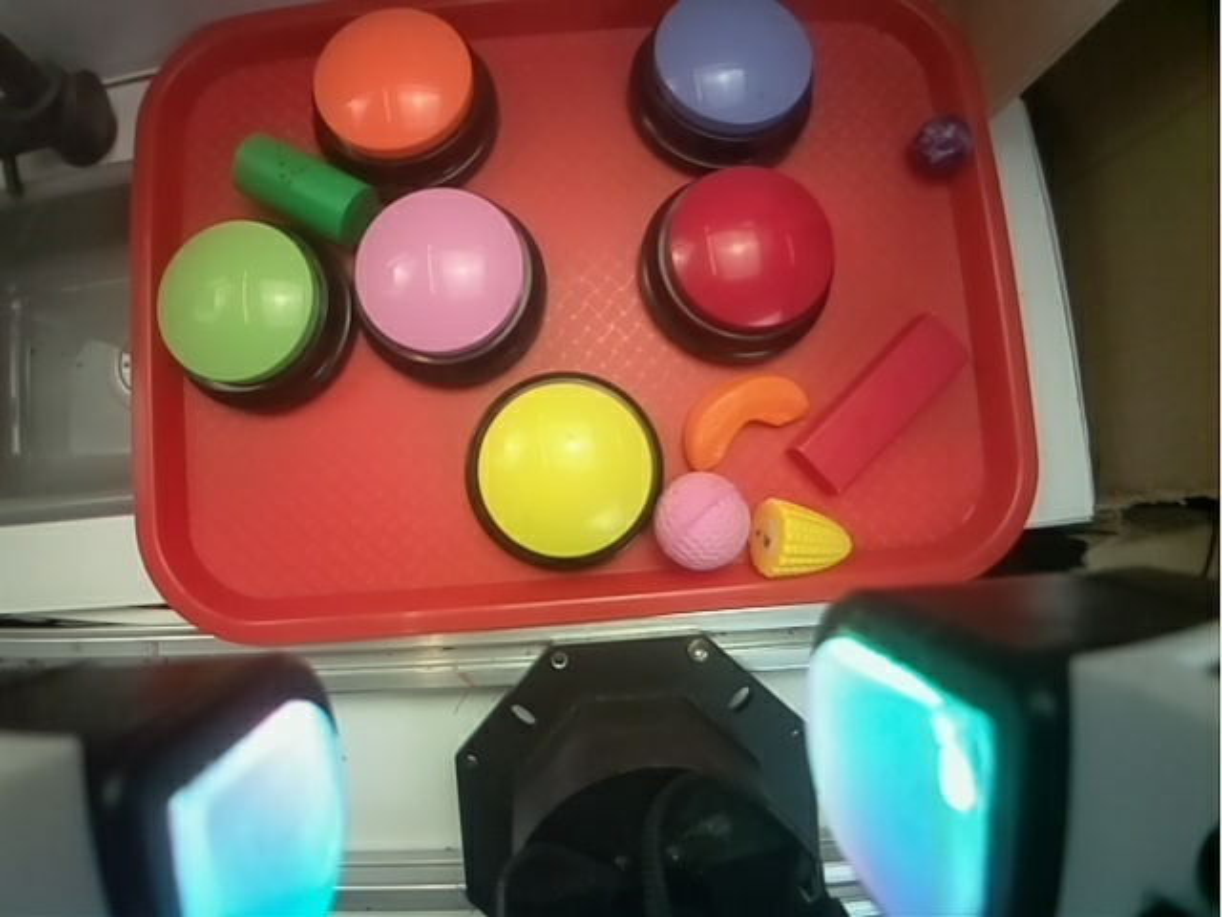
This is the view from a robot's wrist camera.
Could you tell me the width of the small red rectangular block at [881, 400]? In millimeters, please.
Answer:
around 31 millimeters
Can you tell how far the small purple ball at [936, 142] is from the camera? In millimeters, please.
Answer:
around 282 millimeters
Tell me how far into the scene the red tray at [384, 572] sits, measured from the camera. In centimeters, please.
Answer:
around 29 centimeters
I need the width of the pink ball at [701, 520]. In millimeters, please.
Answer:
around 40 millimeters
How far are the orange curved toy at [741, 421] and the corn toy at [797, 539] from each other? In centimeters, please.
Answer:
around 6 centimeters
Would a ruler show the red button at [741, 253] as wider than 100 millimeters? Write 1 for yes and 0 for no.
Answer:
0
